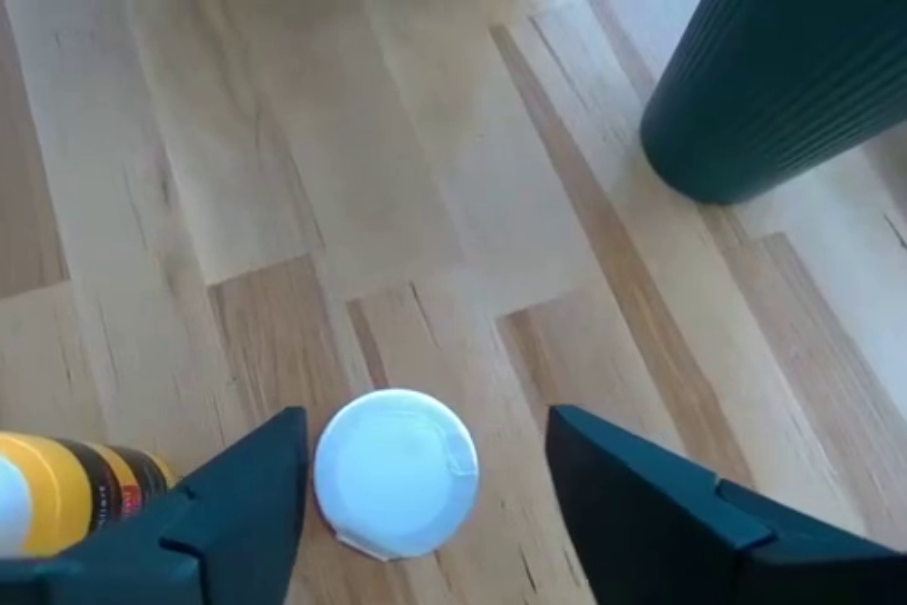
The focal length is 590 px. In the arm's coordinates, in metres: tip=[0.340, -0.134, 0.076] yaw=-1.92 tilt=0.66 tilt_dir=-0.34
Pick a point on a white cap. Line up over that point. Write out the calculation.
White cap: pixel (397, 470)
Where the gripper would land: (439, 424)
Gap right in the image ≈ -0.008 m
Gap up in the image ≈ -0.009 m
Image right, in the arm's axes = (cos(yaw), sin(yaw)) = (cos(-1.92), sin(-1.92)) = (-0.342, -0.940)
Image up, in the arm's axes = (-sin(yaw), cos(yaw)) = (0.940, -0.342)
Move = gap right * image right + gap up * image up = -0.008 * (-0.342, -0.940) + (-0.009) * (0.940, -0.342) = (-0.006, 0.011) m
Target = tip + move = (0.340, -0.134) + (-0.006, 0.011) = (0.334, -0.123) m
Distance to move = sqrt((-0.006)^2 + 0.011^2) = 0.013 m
Lined up before the move (within 0.02 m)? 0.013 < 0.02, so yes
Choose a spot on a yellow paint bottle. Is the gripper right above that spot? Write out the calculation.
Yellow paint bottle: pixel (91, 480)
Where the gripper would land: (439, 424)
Gap right in the image ≈ -0.076 m
Gap up in the image ≈ -0.010 m
Image right, in the arm's axes = (cos(yaw), sin(yaw)) = (cos(-1.92), sin(-1.92)) = (-0.342, -0.940)
Image up, in the arm's axes = (-sin(yaw), cos(yaw)) = (0.940, -0.342)
Move = gap right * image right + gap up * image up = -0.076 * (-0.342, -0.940) + (-0.010) * (0.940, -0.342) = (0.017, 0.075) m
Target = tip + move = (0.340, -0.134) + (0.017, 0.075) = (0.357, -0.059) m
Distance to move = sqrt(0.017^2 + 0.075^2) = 0.077 m
Lined up (within 0.02 m)? 0.077 >= 0.02, so no
